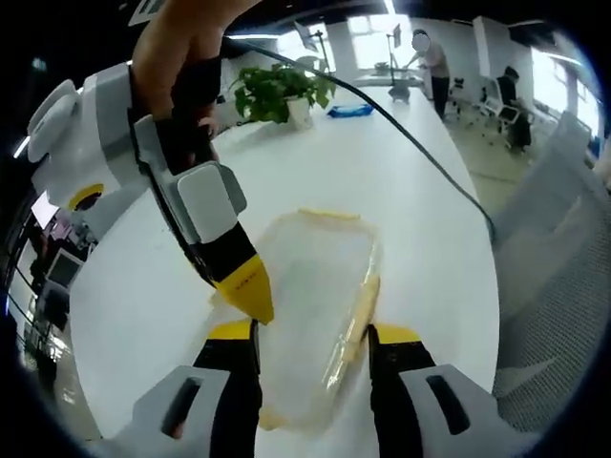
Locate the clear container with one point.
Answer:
[310, 305]

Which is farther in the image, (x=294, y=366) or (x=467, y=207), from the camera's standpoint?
(x=467, y=207)

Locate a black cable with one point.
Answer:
(408, 134)

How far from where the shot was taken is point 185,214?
72 millimetres

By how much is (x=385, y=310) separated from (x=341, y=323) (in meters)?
0.045

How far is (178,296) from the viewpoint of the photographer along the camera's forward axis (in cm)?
24.5

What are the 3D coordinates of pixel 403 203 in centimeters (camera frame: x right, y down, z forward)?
(13.8, -3.8, 28.2)

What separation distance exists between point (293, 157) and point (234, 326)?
17.83 inches

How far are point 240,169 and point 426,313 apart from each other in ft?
1.742

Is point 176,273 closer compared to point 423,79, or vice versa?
point 176,273

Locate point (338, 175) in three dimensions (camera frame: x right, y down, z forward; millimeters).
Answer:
(51, -103, 377)

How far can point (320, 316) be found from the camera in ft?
0.632

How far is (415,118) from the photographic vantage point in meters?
0.575

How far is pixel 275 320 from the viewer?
0.651ft

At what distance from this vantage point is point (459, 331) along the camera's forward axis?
139 mm

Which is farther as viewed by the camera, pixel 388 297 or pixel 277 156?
pixel 277 156

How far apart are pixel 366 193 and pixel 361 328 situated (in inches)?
10.02

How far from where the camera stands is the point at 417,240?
9.02 inches

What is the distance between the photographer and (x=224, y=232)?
8.4cm
